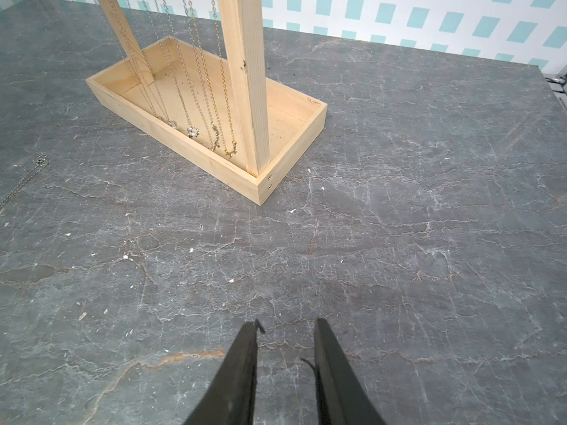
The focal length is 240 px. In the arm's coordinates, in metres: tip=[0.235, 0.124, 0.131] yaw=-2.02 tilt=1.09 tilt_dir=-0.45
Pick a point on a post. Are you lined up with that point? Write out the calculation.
Post: pixel (251, 49)
Where the gripper would land, going straight down: (285, 366)
Error right in the image ≈ -0.026 m
Error up in the image ≈ 0.166 m
Image right, in the arm's axes = (cos(yaw), sin(yaw)) = (cos(-2.02), sin(-2.02)) = (-0.434, -0.901)
Image up, in the arm's axes = (-sin(yaw), cos(yaw)) = (0.901, -0.434)
Move = error right · image right + error up · image up = -0.026 · (-0.434, -0.901) + 0.166 · (0.901, -0.434) = (0.161, -0.049) m
Goal = tip + move = (0.235, 0.124) + (0.161, -0.049) = (0.396, 0.075) m
Distance to move = √(0.161² + (-0.049)²) = 0.168 m
Lined up (within 0.02 m)? 0.168 ≥ 0.02, so no
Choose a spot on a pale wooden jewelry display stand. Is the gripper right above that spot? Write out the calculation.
Pale wooden jewelry display stand: pixel (277, 117)
Where the gripper would land, going straight down: (285, 366)
Error right in the image ≈ -0.014 m
Error up in the image ≈ 0.292 m
Image right, in the arm's axes = (cos(yaw), sin(yaw)) = (cos(-2.02), sin(-2.02)) = (-0.434, -0.901)
Image up, in the arm's axes = (-sin(yaw), cos(yaw)) = (0.901, -0.434)
Move = error right · image right + error up · image up = -0.014 · (-0.434, -0.901) + 0.292 · (0.901, -0.434) = (0.269, -0.114) m
Goal = tip + move = (0.235, 0.124) + (0.269, -0.114) = (0.504, 0.010) m
Distance to move = √(0.269² + (-0.114)²) = 0.292 m
Lined up (within 0.02 m)? 0.292 ≥ 0.02, so no
